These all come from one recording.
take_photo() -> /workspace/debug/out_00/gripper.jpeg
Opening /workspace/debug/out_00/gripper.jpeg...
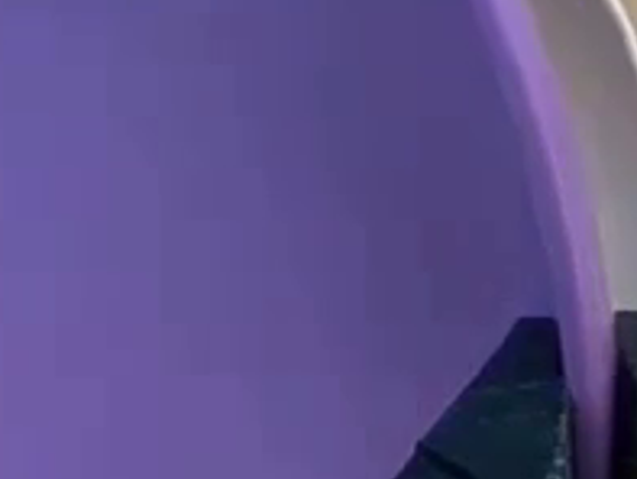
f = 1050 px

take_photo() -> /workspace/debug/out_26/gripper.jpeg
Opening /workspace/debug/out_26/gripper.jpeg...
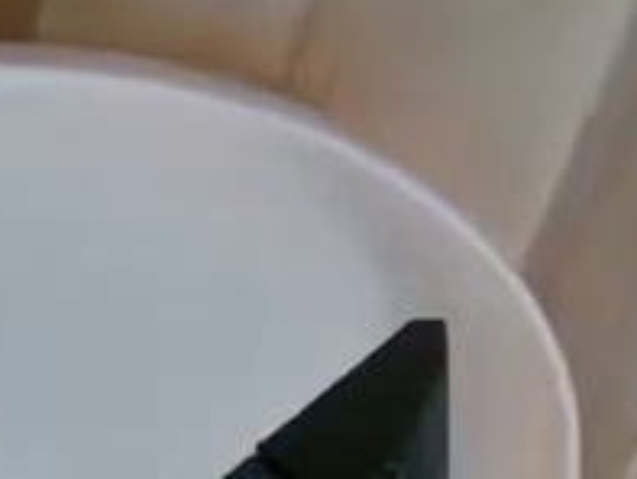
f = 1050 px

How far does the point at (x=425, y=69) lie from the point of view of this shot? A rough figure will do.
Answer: approximately 17cm
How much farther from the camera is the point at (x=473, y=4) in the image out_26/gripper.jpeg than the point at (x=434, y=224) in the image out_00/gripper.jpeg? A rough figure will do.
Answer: 5cm
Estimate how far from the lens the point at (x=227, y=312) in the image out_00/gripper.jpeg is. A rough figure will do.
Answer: approximately 15cm
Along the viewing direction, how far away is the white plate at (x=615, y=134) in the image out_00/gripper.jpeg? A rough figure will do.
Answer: approximately 20cm
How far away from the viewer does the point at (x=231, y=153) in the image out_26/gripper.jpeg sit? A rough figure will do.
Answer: approximately 17cm
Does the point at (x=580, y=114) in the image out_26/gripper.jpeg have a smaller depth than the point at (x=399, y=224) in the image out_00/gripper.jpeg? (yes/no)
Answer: no
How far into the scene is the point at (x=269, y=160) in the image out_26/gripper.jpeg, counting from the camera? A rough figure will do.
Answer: approximately 17cm
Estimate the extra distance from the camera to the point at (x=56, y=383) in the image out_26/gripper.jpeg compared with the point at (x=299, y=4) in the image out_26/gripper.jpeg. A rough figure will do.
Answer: approximately 3cm
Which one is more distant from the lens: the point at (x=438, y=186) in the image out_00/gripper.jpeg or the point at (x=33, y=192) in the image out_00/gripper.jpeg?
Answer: the point at (x=33, y=192) in the image out_00/gripper.jpeg
